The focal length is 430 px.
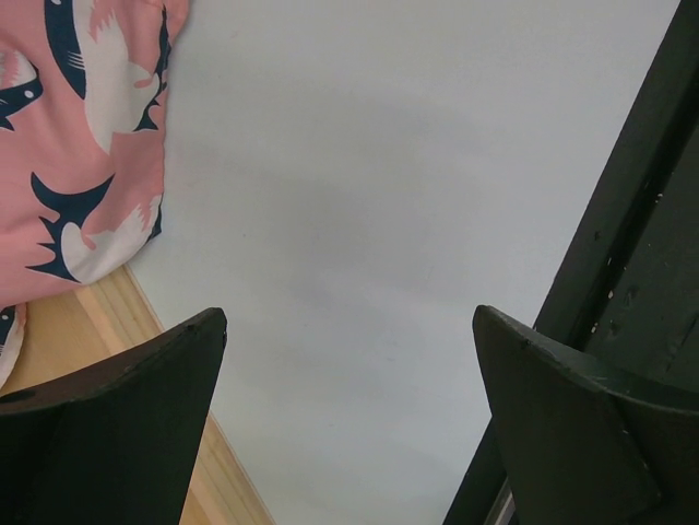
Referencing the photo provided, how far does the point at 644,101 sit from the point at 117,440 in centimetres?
35.8

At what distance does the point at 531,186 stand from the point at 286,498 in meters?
0.359

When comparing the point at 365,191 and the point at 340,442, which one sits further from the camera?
the point at 340,442

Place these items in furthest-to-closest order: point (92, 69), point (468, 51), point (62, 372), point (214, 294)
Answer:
point (62, 372)
point (214, 294)
point (468, 51)
point (92, 69)

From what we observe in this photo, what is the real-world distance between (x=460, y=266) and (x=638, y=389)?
0.264 m

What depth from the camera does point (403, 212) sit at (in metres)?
0.336

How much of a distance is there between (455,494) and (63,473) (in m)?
0.385

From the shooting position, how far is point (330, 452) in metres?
0.393

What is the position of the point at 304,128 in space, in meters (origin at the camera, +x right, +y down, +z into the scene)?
(-0.039, -0.108, 0.336)

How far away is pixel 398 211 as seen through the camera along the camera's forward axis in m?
0.336

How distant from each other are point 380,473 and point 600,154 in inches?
12.60

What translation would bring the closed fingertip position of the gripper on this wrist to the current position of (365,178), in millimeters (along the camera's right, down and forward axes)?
(11, -86, 186)

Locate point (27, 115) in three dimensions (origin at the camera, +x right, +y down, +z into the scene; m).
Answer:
(-0.203, -0.094, 0.263)

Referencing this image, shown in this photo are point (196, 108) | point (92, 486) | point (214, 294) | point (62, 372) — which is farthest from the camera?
point (62, 372)

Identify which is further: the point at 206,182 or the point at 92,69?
the point at 206,182

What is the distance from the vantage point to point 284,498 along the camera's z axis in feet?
1.355

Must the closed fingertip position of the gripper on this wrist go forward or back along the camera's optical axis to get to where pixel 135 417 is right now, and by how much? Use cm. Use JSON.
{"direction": "back", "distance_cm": 6.1}

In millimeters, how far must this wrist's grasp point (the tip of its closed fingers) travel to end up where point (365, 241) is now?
200

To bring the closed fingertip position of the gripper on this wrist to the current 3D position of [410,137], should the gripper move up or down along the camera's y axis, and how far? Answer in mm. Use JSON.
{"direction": "up", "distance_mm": 115}

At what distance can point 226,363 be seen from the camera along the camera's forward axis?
15.49 inches

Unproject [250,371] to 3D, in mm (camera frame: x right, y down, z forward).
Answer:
(-94, 96, 390)

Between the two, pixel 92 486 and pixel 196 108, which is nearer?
pixel 92 486

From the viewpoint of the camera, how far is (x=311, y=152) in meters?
0.339

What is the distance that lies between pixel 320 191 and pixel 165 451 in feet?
0.867

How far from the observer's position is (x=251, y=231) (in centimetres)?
36.2

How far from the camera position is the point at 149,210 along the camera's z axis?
36.4 centimetres

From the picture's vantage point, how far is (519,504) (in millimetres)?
110
